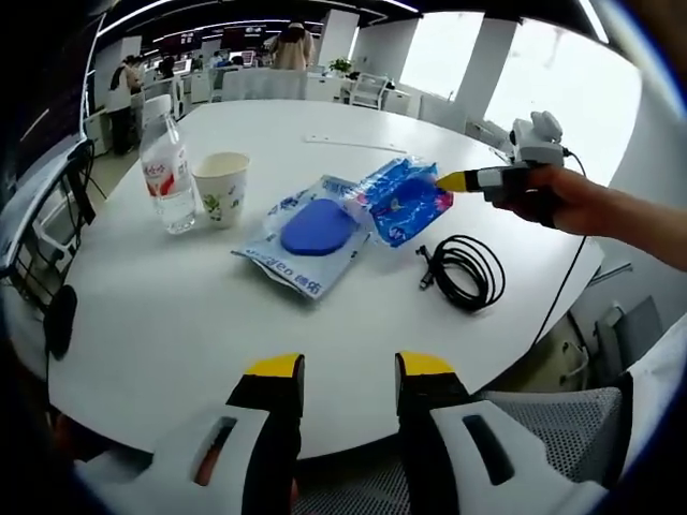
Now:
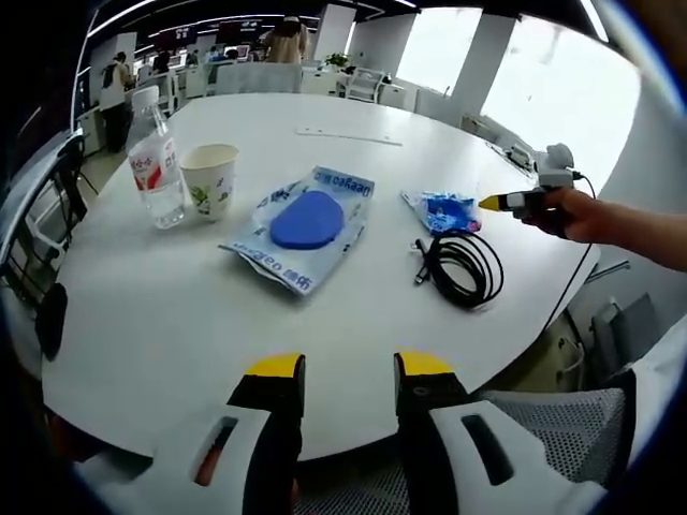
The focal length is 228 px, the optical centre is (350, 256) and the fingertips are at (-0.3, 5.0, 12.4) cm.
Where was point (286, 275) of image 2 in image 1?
[297, 280]
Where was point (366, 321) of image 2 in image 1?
[372, 324]
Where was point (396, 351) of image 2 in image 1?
[397, 351]
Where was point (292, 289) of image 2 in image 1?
[303, 293]
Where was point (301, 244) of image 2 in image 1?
[310, 250]
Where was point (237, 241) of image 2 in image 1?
[250, 248]
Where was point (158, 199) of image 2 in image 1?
[170, 205]
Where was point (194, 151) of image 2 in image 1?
[207, 160]
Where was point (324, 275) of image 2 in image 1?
[333, 280]
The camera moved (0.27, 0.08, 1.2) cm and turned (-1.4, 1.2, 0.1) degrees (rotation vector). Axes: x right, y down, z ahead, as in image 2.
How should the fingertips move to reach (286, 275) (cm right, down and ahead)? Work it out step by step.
Match in image 1: (297, 280)
Lens distortion: small
Corrected for the turn = (297, 280) rotated by (1.4, -1.2, -0.1) degrees = (292, 275)
Disparity in x = 292 - 286 = 6 px, too small to triangulate
Estimated depth ≈ 20.3 cm
Right of the camera = (x - centre x) × depth / focal length = (286 - 350) × 20.3 / 228 = -5.7 cm
Down from the camera = (y - centre y) × depth / focal length = (275 - 256) × 20.3 / 228 = 1.7 cm
From the fingertips = (right, down, depth) - fingertips = (-5.7, 1.7, 20.3) - (-0.3, 5.0, 12.4) = (-5.4, -3.3, 7.9) cm
Would the fingertips close on that exact spot? no
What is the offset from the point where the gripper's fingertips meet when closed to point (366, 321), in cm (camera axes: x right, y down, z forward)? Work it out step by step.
Match in image 1: (372, 324)
Lens distortion: small
Corrected for the turn = (372, 324) rotated by (1.4, -1.2, -0.1) degrees = (367, 318)
Disparity in y = 318 - 321 = -3 px, too small to triangulate
Estimated depth ≈ 21.0 cm
Right of the camera ≈ 1.6 cm
Down from the camera ≈ 6.2 cm
From the fingertips = (right, down, depth) - fingertips = (1.6, 6.2, 21.0) - (-0.3, 5.0, 12.4) = (1.9, 1.2, 8.6) cm
Would the fingertips close on that exact spot? no
